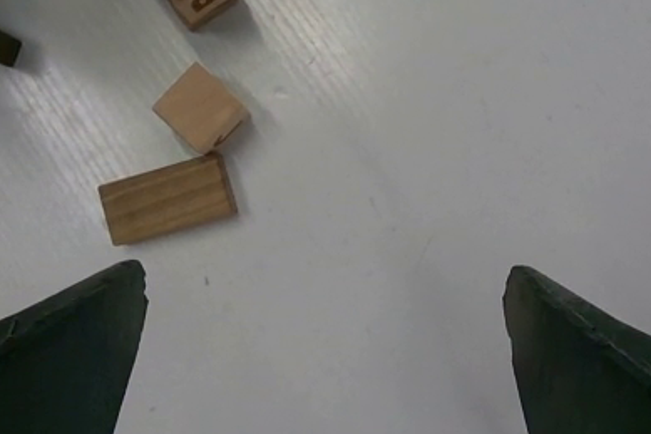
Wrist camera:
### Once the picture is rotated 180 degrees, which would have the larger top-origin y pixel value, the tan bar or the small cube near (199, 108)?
the small cube

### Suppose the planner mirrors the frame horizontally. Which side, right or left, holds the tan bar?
right

